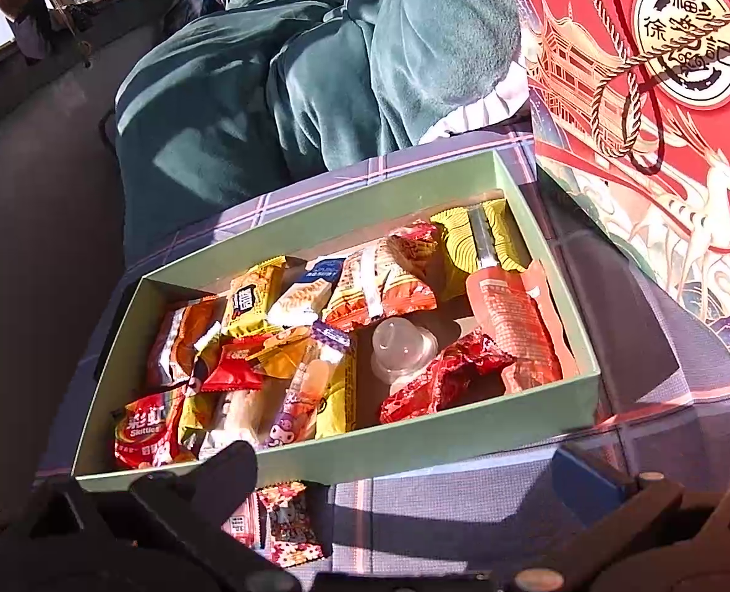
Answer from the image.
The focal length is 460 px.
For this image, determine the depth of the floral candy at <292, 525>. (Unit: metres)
0.251m.
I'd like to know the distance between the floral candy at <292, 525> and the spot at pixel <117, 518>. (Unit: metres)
0.199m.
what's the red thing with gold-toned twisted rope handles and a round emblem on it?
a gift bag
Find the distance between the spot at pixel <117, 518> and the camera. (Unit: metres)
0.075m.
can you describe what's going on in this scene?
a shallow box full of colourful wrapped snacks sits on a plaid cloth in bright sunlight, with the gripper's dark fingers reaching in from the bottom. a couple of small wrapped pieces lie outside the box near the gripper. there's bunched teal fabric behind it and a decorated red bag off to the right.
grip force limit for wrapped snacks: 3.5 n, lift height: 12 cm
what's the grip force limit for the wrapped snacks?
3.5 n
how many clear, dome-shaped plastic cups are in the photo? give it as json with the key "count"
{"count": 1}
